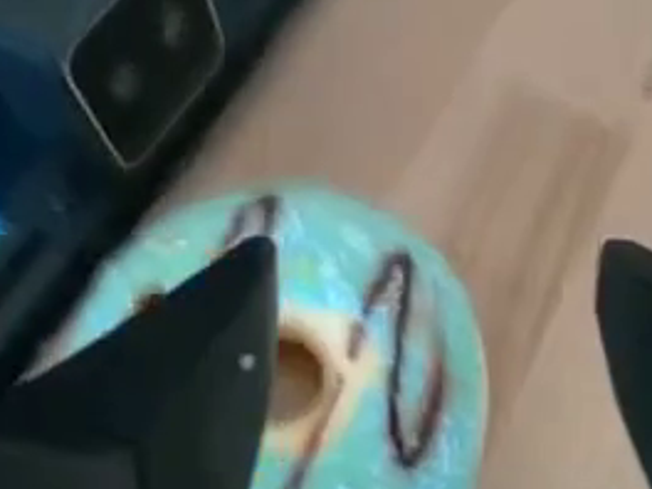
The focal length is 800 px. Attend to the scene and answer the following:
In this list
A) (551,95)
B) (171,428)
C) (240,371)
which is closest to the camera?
(171,428)

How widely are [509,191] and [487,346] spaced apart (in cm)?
4.0

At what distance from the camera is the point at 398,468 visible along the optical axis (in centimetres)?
14.2

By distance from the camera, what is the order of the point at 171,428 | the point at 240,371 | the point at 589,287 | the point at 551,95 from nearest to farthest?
the point at 171,428, the point at 240,371, the point at 589,287, the point at 551,95

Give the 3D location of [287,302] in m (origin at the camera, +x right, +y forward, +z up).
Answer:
(-0.007, 0.154, -0.011)

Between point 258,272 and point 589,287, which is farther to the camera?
point 589,287

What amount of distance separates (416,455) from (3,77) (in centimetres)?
10.9

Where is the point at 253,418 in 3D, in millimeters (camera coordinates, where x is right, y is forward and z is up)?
(-9, 101, -21)

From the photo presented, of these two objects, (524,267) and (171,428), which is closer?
(171,428)

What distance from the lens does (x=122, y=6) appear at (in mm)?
159

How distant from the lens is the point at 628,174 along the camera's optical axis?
0.634 ft

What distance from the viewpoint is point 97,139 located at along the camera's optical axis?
0.17 meters

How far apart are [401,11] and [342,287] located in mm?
99

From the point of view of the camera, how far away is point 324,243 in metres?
0.16

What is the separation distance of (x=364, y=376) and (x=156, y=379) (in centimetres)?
8.1

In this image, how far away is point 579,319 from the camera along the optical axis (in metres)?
0.18

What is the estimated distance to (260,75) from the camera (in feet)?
0.69

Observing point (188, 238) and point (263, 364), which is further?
point (188, 238)

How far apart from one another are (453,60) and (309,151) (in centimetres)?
4.7

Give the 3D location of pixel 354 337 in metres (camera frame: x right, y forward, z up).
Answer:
(0.005, 0.151, -0.017)

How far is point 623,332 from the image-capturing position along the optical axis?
0.321ft

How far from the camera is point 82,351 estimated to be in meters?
0.08

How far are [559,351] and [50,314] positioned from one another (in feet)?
0.37
